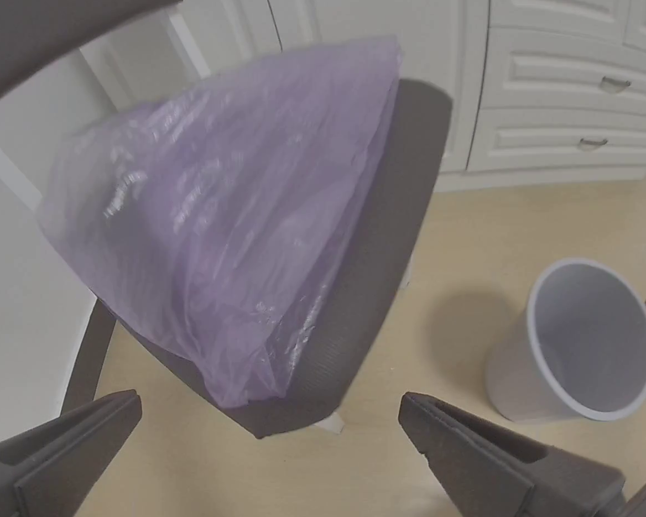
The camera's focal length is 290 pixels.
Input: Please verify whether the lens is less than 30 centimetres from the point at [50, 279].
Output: no
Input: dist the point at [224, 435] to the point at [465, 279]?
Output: approx. 61.7 centimetres
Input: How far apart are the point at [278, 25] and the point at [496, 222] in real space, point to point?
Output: approx. 68.3 centimetres
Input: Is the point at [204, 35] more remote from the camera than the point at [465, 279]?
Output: no
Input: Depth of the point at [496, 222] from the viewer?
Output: approx. 71.3 centimetres
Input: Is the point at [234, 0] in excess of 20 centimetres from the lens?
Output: yes
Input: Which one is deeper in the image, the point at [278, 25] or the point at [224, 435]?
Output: the point at [224, 435]
